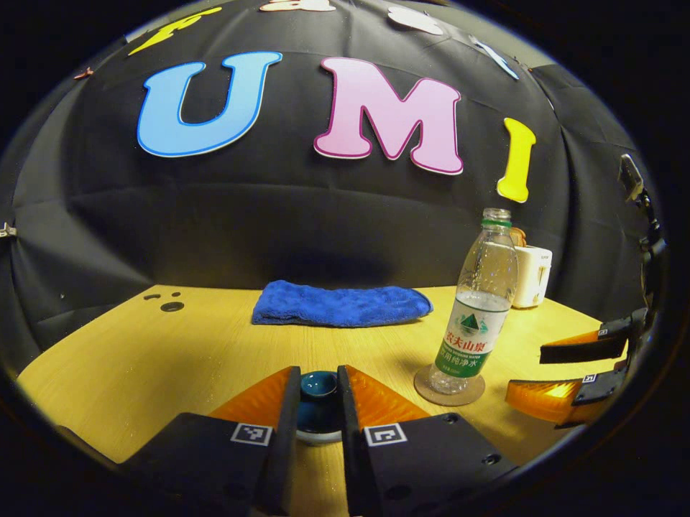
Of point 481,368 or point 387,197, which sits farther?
point 387,197

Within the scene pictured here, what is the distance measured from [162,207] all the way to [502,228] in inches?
23.13

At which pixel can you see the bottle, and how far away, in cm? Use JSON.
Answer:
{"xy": [477, 309], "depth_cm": 18.3}

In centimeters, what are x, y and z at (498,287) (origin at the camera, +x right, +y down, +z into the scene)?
(13.9, 2.8, 17.4)

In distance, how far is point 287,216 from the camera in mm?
465

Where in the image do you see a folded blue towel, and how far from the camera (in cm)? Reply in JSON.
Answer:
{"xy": [340, 305], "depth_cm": 47.3}

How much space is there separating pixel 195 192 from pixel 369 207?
374 mm

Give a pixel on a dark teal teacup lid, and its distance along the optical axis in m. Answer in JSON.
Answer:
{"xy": [318, 390], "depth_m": 0.115}

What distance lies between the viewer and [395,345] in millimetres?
340

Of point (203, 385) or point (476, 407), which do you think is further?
point (203, 385)

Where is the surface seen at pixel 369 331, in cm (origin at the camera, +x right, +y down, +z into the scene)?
(4.6, 14.4, 38.9)

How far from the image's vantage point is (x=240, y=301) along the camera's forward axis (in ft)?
1.566

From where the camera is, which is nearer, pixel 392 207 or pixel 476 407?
pixel 476 407

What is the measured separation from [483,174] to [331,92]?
1.430ft

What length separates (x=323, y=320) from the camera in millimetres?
401

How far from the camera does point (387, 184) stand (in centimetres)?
47.5

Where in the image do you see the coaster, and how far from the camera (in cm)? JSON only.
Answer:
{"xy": [422, 388], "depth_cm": 22.2}

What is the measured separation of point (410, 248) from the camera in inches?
21.79

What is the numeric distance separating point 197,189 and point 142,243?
22.1 centimetres

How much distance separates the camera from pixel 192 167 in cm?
36.5

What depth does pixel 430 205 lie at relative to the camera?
0.513m
